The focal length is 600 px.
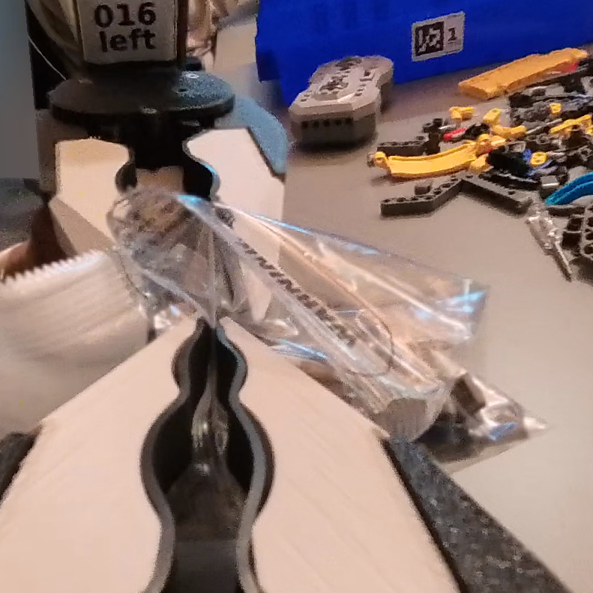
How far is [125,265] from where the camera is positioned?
146 mm

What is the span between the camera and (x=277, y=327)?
116mm

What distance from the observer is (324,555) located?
0.073 meters

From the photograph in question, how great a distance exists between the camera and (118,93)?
0.242m

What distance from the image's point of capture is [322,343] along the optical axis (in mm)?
181

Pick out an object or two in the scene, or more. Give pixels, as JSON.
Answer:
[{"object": "bag", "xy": [316, 291]}]

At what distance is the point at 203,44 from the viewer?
871 mm

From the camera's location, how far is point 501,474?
0.226 m
